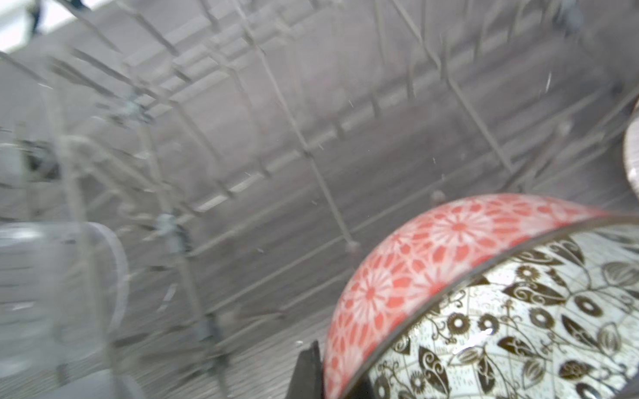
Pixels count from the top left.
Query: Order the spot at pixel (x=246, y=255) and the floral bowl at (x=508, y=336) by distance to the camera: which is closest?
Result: The closer one is the floral bowl at (x=508, y=336).
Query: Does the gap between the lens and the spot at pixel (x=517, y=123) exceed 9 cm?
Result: yep
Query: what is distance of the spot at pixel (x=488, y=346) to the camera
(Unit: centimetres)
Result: Somewhere near 12.6 cm.
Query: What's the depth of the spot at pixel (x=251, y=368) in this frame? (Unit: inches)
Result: The camera is 8.2 in from the spot at pixel (x=251, y=368).
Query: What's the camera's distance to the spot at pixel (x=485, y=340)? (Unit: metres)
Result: It's 0.127 m away.
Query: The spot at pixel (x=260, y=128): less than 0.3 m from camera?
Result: yep
